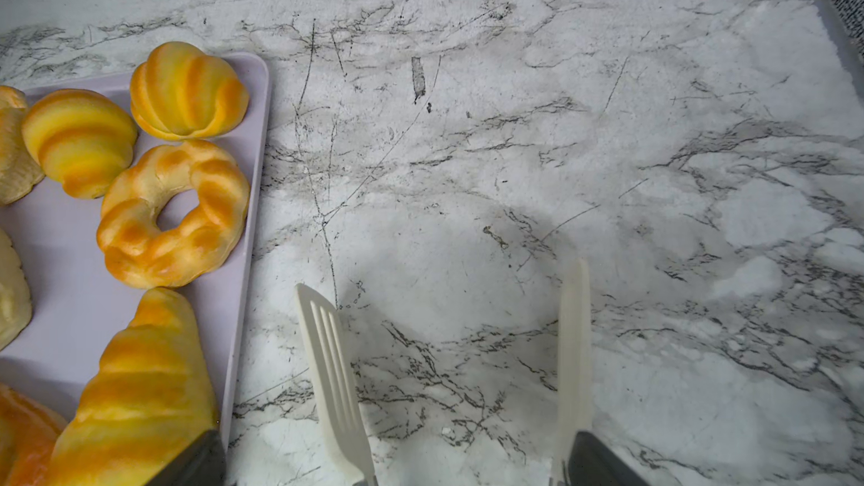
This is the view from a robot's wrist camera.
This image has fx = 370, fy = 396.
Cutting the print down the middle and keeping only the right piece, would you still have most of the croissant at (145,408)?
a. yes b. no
b.
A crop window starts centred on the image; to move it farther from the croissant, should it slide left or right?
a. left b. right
b.
